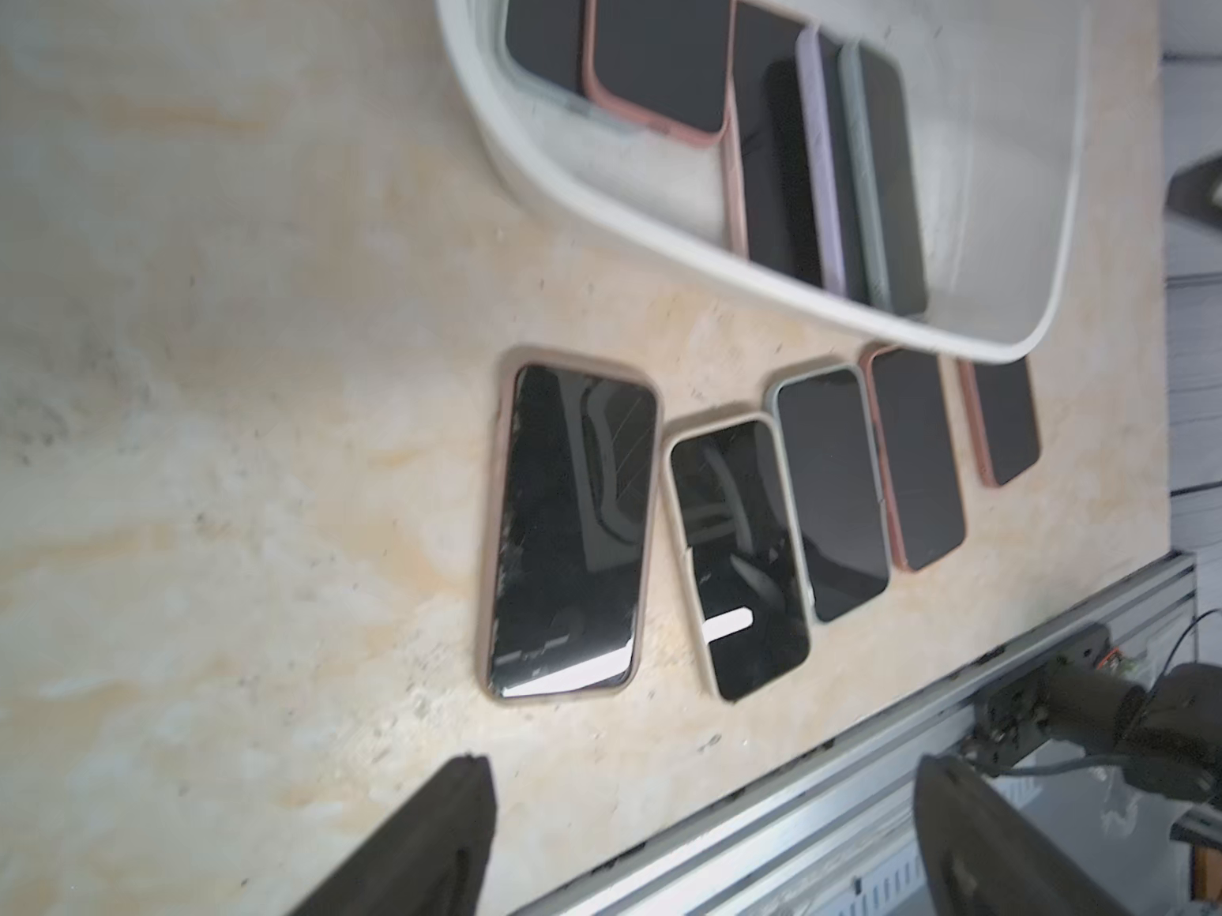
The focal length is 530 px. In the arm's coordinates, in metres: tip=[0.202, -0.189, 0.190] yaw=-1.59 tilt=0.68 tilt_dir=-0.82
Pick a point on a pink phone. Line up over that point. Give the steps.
Pink phone: at (657, 39)
Spot straight below the gripper: (499, 578)
Offset right in the image ≈ 0.073 m
Offset up in the image ≈ 0.245 m
Image right, in the arm's axes = (cos(yaw), sin(yaw)) = (cos(-1.59), sin(-1.59)) = (-0.019, -1.000)
Image up, in the arm's axes = (-sin(yaw), cos(yaw)) = (1.000, -0.019)
Move = offset right × image right + offset up × image up = 0.073 × (-0.019, -1.000) + 0.245 × (1.000, -0.019) = (0.244, -0.078) m
Goal = tip + move = (0.202, -0.189) + (0.244, -0.078) = (0.446, -0.267) m
Distance to move = √(0.244² + (-0.078)²) = 0.256 m
Lined up already (within 0.02 m)? 0.256 ≥ 0.02, so no
